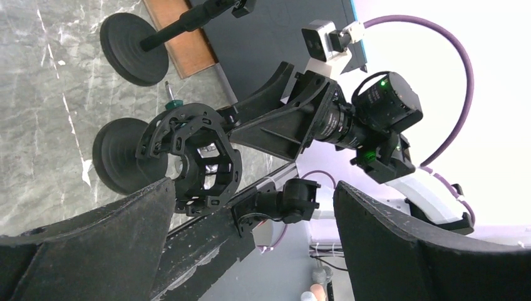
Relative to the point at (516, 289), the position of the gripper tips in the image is higher.
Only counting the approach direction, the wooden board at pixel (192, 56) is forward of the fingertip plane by 38.5cm.
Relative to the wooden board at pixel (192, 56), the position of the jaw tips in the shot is lower.
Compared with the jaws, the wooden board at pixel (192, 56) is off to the left.
